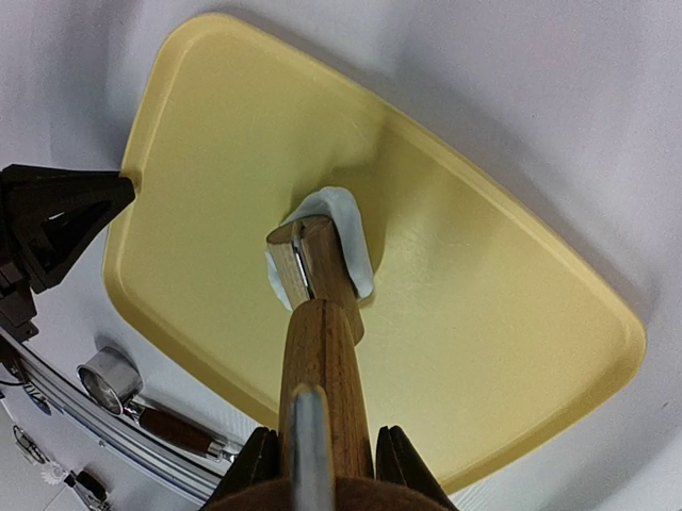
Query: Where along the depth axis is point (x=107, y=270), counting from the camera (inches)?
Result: ~9.3 inches.
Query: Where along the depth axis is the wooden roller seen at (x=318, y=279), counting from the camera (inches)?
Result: ~5.6 inches.
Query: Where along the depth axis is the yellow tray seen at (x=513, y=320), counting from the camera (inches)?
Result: ~6.7 inches.
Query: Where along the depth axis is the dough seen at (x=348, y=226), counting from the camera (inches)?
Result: ~6.2 inches.
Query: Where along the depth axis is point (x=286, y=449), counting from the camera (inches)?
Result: ~2.9 inches.
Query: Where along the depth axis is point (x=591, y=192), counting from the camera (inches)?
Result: ~5.3 inches.
